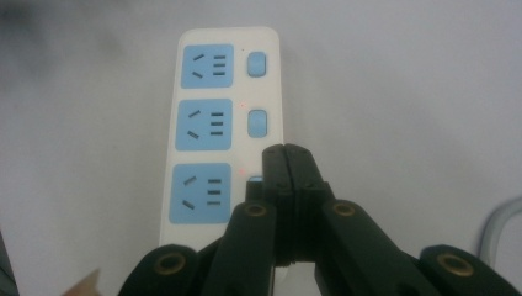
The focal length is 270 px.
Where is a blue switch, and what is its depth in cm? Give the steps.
Pixel: (257, 123)
Edge pixels: (257, 110), (257, 137)
Size in the image = 137 - 110 = 27 px
Real size ≈ 1.7 cm
Distance = focal length · real size / size in the image = 270 · 1.7 / 27 = 17.0 cm
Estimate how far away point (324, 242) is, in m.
0.070
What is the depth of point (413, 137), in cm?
19.1
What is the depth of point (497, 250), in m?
0.168
